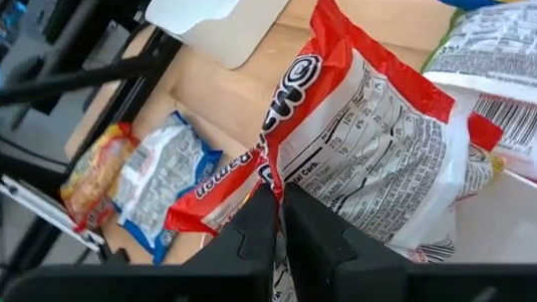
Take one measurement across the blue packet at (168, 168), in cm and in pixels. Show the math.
True size ≈ 13.3 cm
Opposite edges: (130, 234), (192, 129)
Size in pixels = √((192 − 130)² + (234 − 129)²) = 122 px
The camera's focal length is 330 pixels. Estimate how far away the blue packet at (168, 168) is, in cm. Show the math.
Distance = focal length × true size / size in pixels = 330 × 13.3 / 122 = 36.0 cm
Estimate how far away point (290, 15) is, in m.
0.36
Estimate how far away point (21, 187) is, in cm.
41.5
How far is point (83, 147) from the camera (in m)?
0.51
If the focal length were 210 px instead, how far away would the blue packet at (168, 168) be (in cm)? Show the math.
Distance = focal length × true size / size in pixels = 210 × 13.3 / 122 = 22.9 cm
